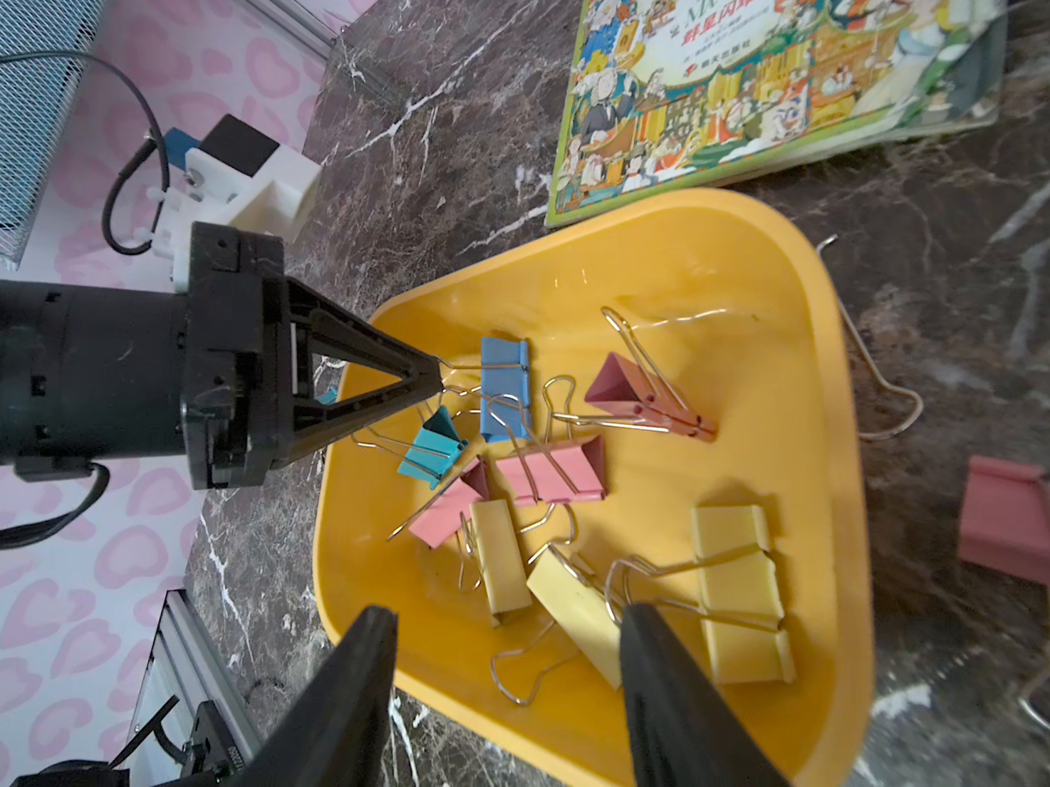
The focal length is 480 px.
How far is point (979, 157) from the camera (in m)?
0.15
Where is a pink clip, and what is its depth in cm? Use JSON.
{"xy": [578, 456], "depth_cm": 21.1}
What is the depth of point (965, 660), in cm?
13.2
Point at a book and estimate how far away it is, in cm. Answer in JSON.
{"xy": [768, 52], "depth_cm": 20.5}
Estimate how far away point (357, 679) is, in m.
0.07
